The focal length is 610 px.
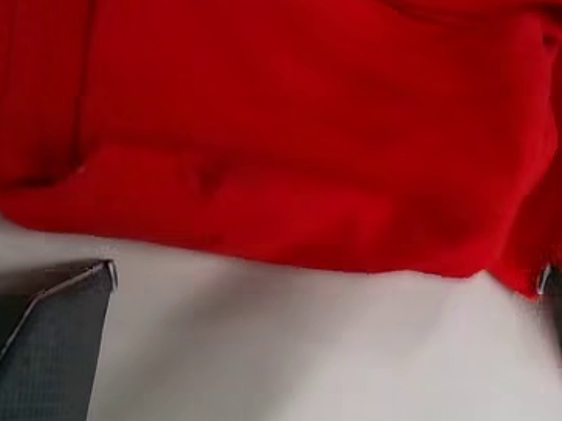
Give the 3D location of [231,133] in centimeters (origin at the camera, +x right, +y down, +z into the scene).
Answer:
(-0.9, -1.4, 11.6)

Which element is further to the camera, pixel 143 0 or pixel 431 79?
pixel 431 79

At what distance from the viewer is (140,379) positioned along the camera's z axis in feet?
0.329

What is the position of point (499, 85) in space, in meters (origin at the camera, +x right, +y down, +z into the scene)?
(0.057, -0.032, 0.159)

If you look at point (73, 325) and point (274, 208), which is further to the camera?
point (274, 208)

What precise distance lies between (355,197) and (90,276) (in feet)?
0.209

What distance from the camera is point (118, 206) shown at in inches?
3.80

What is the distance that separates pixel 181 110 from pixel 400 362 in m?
0.081

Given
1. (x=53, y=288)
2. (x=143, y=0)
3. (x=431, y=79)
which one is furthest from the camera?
(x=431, y=79)

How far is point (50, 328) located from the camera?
0.072 metres

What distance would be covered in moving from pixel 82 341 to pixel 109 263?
0.059 ft

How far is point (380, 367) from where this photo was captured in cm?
14.2

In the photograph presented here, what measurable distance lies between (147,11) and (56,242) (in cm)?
4.4

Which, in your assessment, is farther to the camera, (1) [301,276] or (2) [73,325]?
(1) [301,276]

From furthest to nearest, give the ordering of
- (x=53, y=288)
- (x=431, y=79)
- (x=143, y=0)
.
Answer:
(x=431, y=79) > (x=143, y=0) > (x=53, y=288)

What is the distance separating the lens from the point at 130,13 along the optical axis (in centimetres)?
10.7

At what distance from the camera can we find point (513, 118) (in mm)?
153

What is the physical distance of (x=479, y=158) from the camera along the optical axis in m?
0.146

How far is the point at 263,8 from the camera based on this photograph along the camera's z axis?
12.9cm

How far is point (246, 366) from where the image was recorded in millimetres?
116

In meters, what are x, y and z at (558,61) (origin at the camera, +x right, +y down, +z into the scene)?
(0.101, -0.054, 0.222)

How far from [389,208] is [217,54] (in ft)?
0.162

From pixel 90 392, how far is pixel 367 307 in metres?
0.076
